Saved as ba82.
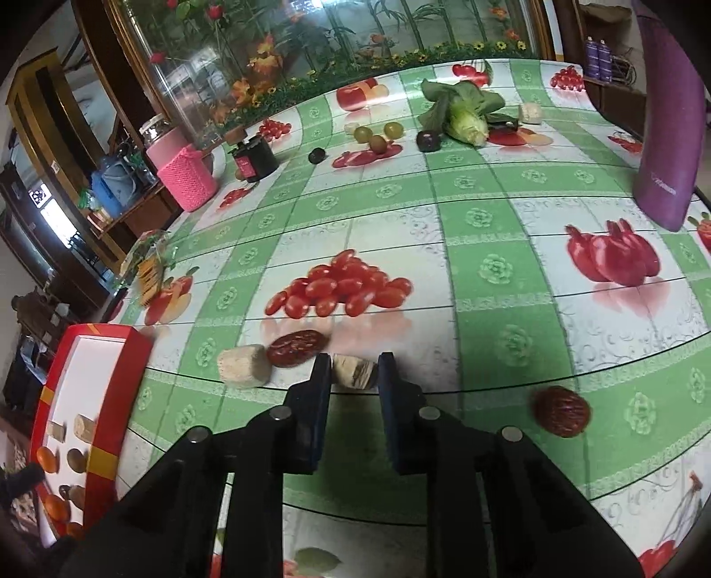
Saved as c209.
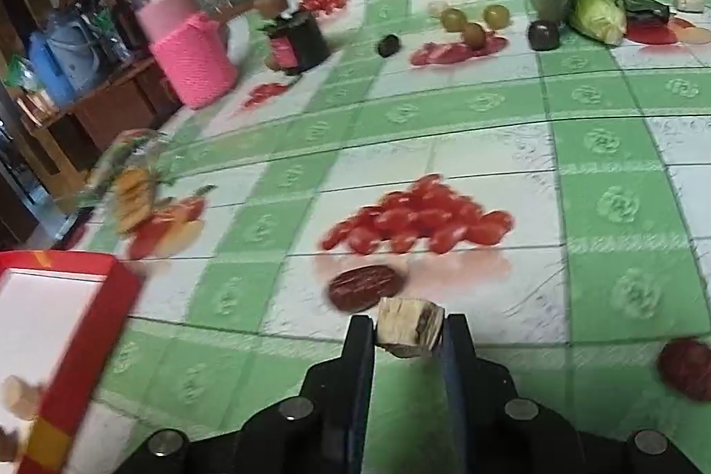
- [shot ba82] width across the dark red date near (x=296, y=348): 0.7 in
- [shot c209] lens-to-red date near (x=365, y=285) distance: 7.3 in
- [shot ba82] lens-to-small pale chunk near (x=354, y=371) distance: 4.6 in
